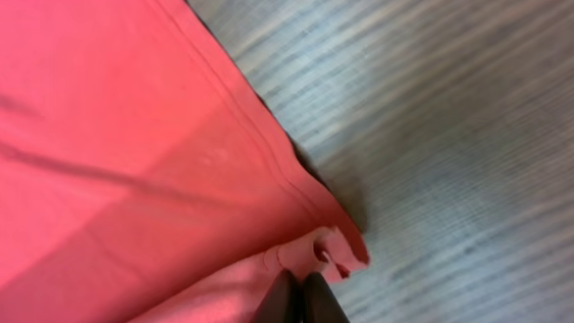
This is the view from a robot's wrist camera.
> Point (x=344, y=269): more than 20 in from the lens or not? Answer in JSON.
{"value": false}
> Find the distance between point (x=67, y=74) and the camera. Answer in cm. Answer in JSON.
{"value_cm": 21.8}
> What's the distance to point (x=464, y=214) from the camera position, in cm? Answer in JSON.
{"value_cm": 18.8}
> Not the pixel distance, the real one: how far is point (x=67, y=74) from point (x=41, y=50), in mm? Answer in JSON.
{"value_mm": 22}
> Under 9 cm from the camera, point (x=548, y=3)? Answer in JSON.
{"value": false}
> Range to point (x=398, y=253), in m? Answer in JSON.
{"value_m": 0.203}
